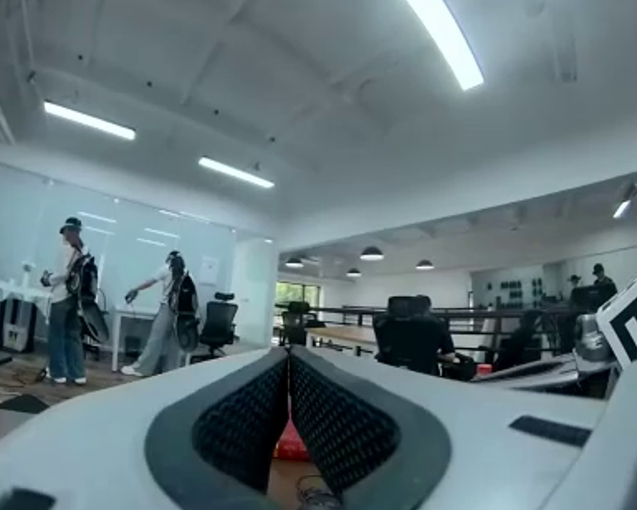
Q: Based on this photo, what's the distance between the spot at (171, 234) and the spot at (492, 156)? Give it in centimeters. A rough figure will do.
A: 464 centimeters
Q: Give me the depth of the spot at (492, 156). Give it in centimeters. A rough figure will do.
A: 255 centimeters
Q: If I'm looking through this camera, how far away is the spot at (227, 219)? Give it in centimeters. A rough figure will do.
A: 434 centimeters
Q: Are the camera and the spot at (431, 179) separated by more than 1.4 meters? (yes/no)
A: Yes
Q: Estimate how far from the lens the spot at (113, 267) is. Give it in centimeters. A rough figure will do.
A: 299 centimeters
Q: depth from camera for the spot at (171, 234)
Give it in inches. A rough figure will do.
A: 143 inches
